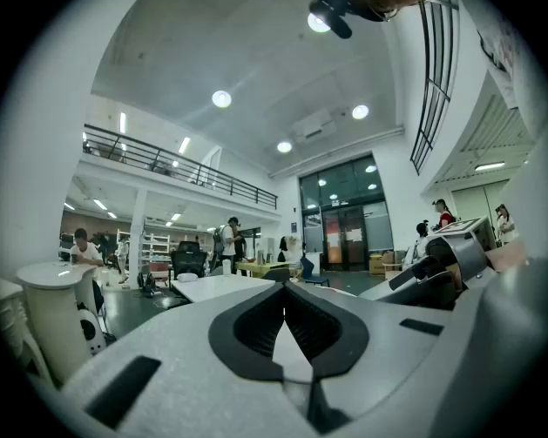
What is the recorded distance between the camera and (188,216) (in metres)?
5.055

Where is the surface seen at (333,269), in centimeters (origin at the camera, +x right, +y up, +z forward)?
(242.0, -208.9, 493.7)

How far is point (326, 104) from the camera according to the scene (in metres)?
3.549

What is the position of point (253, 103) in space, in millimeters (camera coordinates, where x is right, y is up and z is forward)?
(-715, 3940, 3610)

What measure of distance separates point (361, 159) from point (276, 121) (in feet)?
12.879

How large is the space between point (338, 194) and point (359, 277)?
3.416 meters

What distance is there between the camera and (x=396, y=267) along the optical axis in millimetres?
2980

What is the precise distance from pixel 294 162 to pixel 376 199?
4277 mm

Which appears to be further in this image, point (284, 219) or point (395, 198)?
point (284, 219)

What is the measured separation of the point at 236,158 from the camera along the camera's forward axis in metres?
5.329

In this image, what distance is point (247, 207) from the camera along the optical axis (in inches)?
201.14

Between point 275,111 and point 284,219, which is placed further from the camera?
point 284,219

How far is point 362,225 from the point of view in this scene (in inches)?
177.07

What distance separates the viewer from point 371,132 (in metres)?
4.146

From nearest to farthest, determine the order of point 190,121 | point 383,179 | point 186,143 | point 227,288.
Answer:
1. point 227,288
2. point 190,121
3. point 383,179
4. point 186,143

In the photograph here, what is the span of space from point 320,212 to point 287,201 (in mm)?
1781

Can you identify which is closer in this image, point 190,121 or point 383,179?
point 190,121

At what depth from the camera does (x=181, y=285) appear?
91.1 centimetres

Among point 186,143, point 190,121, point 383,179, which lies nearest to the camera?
point 190,121

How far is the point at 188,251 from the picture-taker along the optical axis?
5.621 feet

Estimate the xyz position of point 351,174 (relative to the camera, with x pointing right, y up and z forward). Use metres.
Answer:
(3.355, 1.940, 5.048)

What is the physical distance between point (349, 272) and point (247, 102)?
23.483ft

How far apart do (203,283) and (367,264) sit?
529.2 centimetres
